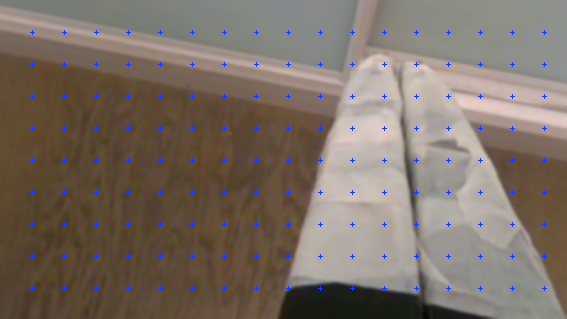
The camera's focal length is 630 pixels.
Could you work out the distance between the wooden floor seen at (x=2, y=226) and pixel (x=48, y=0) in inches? 10.3
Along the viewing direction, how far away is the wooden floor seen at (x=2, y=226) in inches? 29.2
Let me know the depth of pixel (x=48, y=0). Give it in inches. 27.7
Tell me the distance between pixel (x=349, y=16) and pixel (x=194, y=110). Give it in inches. 10.7
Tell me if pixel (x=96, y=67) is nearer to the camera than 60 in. Yes.
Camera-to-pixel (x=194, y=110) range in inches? 31.4
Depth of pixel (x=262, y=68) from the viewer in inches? 29.4
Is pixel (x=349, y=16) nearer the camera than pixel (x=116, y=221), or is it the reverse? pixel (x=349, y=16)
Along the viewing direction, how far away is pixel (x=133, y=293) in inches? 28.4
